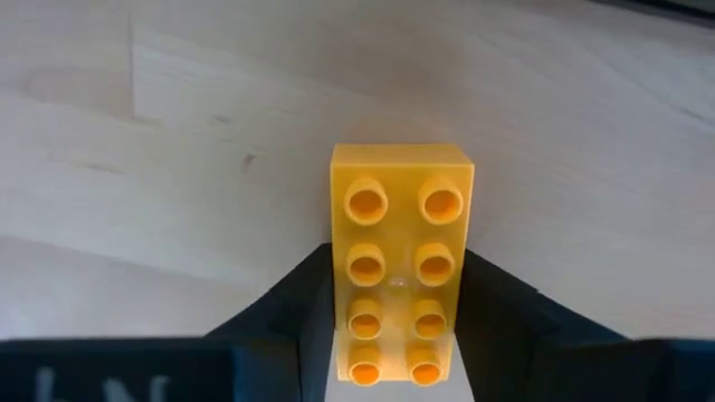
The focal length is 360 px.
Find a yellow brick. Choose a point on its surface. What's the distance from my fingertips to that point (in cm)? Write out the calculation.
Where the fingertips would meet: pixel (390, 261), depth ≈ 10.9 cm
Yellow brick: pixel (400, 260), depth ≈ 8.2 cm
Forward = object depth - fingertip depth = 8.2 - 10.9 = -2.7 cm
Right of the fingertips ≈ 0.0 cm
Down from the fingertips ≈ -0.5 cm
Total distance = √(forward² + right² + down²) = √((-2.7)² + 0.0² + (-0.5)²) = 2.7 cm
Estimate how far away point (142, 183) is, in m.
0.090
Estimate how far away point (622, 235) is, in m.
0.092
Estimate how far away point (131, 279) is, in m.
0.101
